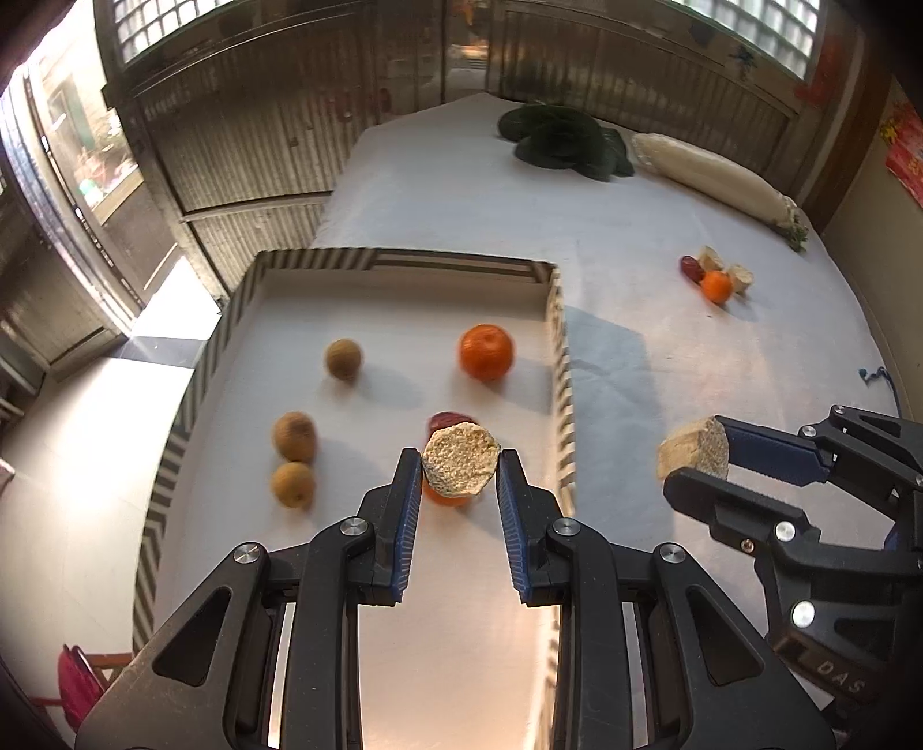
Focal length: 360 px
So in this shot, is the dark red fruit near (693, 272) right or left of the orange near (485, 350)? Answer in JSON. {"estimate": "right"}
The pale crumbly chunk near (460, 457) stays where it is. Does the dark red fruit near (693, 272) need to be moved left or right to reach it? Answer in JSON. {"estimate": "left"}
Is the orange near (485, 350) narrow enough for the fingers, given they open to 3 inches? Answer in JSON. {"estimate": true}
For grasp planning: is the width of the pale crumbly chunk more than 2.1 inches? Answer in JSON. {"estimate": false}
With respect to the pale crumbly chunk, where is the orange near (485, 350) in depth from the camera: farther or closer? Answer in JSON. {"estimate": "farther"}
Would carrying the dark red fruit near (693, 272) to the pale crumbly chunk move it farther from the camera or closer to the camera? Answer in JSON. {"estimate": "closer"}
